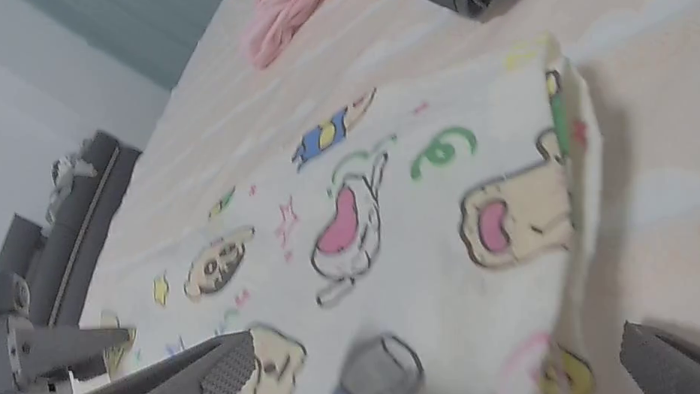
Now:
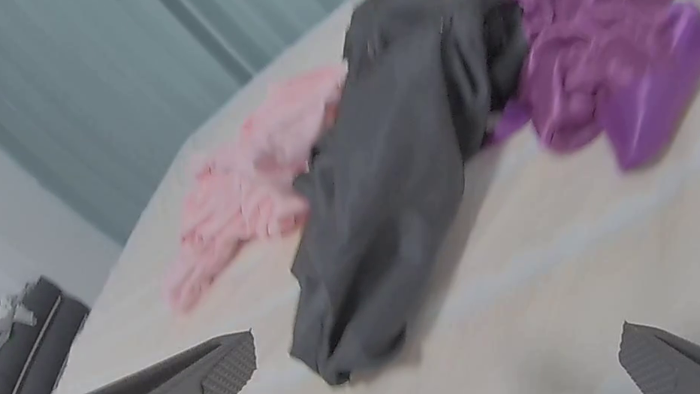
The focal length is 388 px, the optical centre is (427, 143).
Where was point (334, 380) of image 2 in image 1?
[474, 4]
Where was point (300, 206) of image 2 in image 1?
out of view
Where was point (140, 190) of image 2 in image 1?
[191, 40]
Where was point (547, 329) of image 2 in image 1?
out of view
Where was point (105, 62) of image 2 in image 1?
out of view
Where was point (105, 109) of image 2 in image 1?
out of view
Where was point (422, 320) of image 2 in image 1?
out of view
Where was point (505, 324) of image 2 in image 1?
out of view
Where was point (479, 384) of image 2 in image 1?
out of view
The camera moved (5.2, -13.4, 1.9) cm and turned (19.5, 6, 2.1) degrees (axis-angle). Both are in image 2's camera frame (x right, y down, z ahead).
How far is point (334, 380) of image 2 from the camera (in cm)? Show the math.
Same point in image 1: (474, 4)
Lens distortion: too large to triangulate
Estimated depth ≈ 18.7 cm
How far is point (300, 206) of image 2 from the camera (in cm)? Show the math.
Same point in image 1: out of view, so can't triangulate
Estimated depth ≈ 34.4 cm
